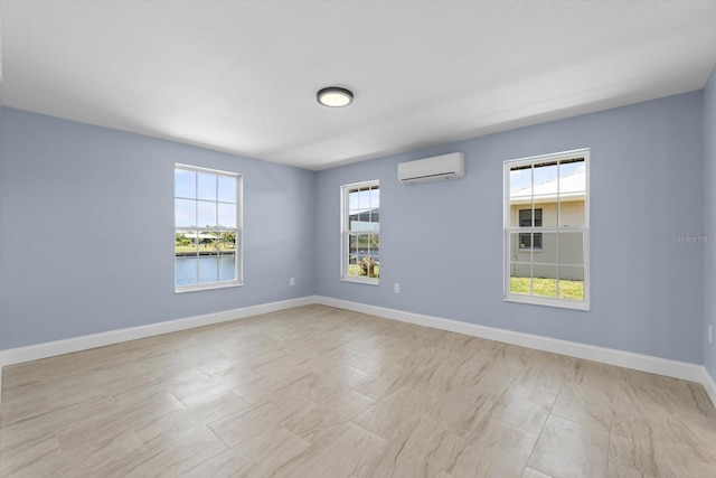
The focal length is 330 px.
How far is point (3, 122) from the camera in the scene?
321cm

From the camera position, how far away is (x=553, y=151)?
3574mm

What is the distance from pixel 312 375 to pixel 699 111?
13.5 ft

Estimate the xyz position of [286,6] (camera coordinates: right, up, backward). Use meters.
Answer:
(-0.41, 1.33, -1.88)

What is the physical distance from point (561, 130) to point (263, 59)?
122 inches

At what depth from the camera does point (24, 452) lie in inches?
75.5

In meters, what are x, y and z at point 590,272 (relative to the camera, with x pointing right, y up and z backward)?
(2.37, -0.34, -3.34)

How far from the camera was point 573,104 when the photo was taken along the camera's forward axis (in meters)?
3.16

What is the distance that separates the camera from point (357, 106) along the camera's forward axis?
10.7ft

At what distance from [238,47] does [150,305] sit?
3374 mm

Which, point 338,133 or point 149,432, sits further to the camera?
point 338,133

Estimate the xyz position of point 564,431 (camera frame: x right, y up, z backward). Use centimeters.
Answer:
(135, -126, -214)

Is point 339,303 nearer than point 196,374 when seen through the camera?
No

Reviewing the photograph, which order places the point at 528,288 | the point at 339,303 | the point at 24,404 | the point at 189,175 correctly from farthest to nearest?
the point at 339,303 → the point at 189,175 → the point at 528,288 → the point at 24,404

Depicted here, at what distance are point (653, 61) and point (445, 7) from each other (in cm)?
176

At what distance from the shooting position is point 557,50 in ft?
7.55

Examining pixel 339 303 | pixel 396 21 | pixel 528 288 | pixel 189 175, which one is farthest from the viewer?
pixel 339 303

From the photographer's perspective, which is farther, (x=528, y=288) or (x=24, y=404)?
(x=528, y=288)

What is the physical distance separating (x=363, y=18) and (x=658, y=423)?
3.29 meters

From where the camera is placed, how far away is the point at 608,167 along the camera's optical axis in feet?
10.6

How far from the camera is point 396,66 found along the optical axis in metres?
2.51

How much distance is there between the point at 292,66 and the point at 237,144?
7.63 feet

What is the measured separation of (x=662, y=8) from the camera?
1890 mm
